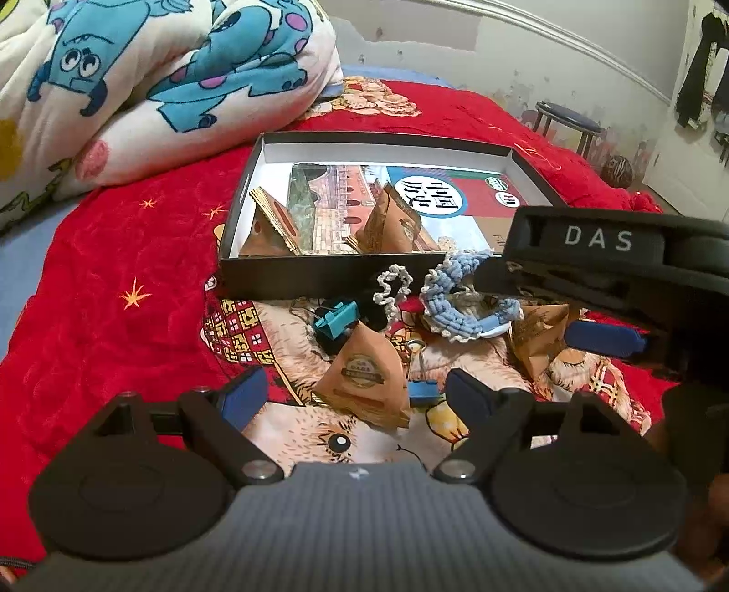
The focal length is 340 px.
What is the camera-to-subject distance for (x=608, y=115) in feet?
5.039

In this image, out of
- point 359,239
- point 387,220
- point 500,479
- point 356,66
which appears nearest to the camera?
point 500,479

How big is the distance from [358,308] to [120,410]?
0.547 ft

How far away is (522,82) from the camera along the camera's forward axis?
4.197ft

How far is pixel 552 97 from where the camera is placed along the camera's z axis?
137.1 cm

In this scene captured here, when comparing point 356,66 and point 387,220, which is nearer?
point 387,220

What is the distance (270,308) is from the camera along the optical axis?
0.235 metres

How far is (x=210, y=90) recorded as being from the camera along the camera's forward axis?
1.150 feet

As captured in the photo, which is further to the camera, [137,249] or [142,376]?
[137,249]

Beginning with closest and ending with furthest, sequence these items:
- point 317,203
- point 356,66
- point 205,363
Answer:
1. point 205,363
2. point 317,203
3. point 356,66

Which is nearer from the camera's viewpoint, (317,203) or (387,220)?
(387,220)

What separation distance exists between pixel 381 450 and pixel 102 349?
0.190 metres

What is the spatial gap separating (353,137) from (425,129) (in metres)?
0.182

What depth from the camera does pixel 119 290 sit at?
221mm

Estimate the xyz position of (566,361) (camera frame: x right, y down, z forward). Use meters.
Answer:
(0.156, 0.054, 0.220)

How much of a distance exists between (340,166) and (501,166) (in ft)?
0.716

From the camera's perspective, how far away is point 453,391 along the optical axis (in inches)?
5.02

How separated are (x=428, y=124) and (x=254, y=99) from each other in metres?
0.295

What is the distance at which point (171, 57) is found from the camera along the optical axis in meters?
0.324

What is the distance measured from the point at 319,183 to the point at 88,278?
24.7cm

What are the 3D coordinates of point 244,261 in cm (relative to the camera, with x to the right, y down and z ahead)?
(-7.6, -1.9, 21.6)

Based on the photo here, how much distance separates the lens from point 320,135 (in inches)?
14.70

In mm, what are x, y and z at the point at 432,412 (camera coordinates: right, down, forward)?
(44, 74, 193)
